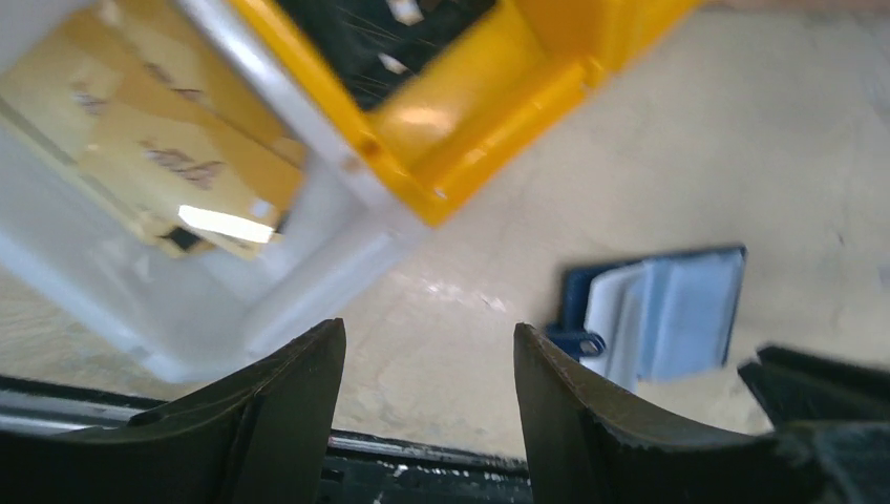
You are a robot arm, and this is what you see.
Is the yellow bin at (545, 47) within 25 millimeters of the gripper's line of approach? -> no
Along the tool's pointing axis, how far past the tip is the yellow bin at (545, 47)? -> approximately 159 millimeters
